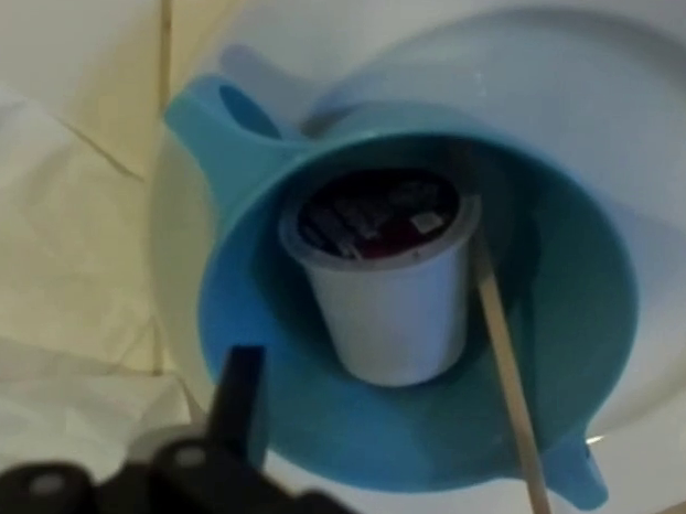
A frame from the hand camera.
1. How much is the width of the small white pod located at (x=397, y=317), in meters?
about 0.043 m
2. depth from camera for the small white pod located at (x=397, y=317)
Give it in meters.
about 0.195 m
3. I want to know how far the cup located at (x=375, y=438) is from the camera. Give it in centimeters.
about 20.9 cm
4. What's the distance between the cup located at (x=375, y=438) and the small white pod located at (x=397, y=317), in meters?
about 0.035 m
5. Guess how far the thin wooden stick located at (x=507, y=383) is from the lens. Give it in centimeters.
about 19.7 cm
